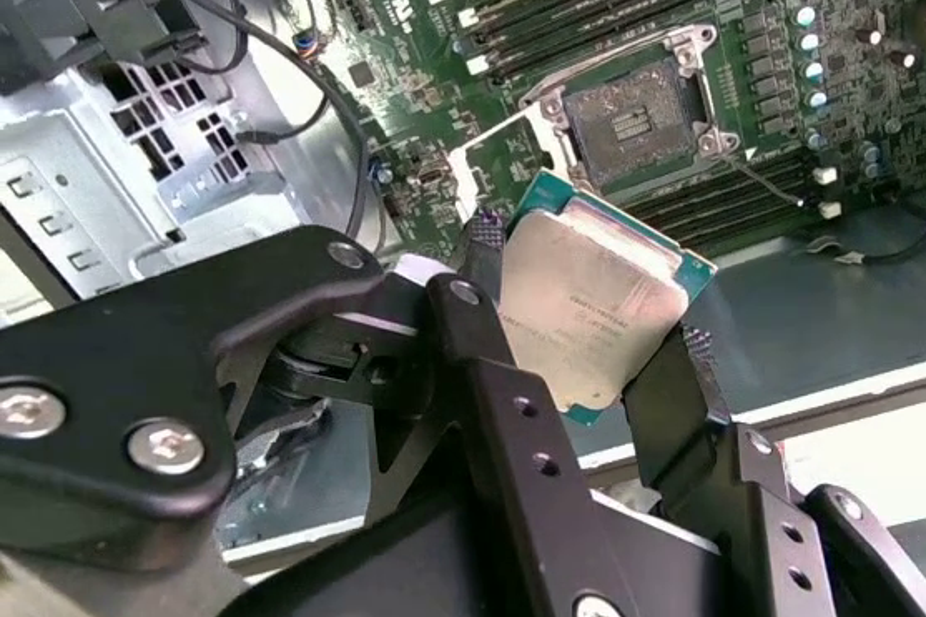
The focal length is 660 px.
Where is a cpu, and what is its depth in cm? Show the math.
Pixel: (586, 310)
Endpoints: (502, 256), (656, 349)
Apparent size = sqrt((656 - 502)^2 + (349 - 256)^2) = 180 px
Real size ≈ 4.1 cm
Depth = focal length * real size / apparent size = 660 * 4.1 / 180 = 15.0 cm
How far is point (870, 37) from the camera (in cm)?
31.2
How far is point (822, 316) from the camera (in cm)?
30.9
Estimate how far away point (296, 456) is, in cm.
36.8
